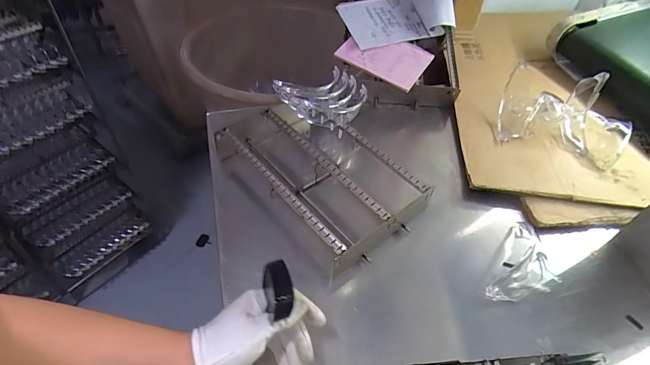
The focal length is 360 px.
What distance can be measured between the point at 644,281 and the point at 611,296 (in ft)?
0.18

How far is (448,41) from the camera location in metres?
0.83

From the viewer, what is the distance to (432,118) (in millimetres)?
796

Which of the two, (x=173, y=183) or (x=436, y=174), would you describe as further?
(x=173, y=183)

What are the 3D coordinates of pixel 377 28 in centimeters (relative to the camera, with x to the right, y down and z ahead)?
(12.2, -36.2, 85.1)

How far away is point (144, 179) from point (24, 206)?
108.5 centimetres

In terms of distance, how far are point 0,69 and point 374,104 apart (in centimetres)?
78.7

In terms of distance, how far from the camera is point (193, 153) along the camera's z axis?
1.62m

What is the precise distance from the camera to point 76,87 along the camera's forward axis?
0.93 m

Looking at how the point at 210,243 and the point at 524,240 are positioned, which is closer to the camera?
the point at 524,240

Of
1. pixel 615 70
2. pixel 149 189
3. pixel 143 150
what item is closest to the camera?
pixel 615 70

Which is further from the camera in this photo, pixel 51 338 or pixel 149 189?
pixel 149 189

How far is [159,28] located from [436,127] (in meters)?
0.96

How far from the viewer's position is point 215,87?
101.1 cm

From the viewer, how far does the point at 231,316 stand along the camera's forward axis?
363 mm

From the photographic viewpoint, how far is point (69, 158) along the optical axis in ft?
3.39

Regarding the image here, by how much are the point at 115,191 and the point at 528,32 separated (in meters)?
1.29

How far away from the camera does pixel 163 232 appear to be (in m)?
1.50

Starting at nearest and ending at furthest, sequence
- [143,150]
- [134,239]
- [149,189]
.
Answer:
[134,239]
[143,150]
[149,189]

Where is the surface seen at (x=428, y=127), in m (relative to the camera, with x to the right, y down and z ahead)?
(0.230, -0.122, 0.807)

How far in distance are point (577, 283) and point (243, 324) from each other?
0.48 meters

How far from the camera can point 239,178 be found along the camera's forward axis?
677 mm

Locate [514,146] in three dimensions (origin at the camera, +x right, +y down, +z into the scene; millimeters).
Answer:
(361, -69, 691)
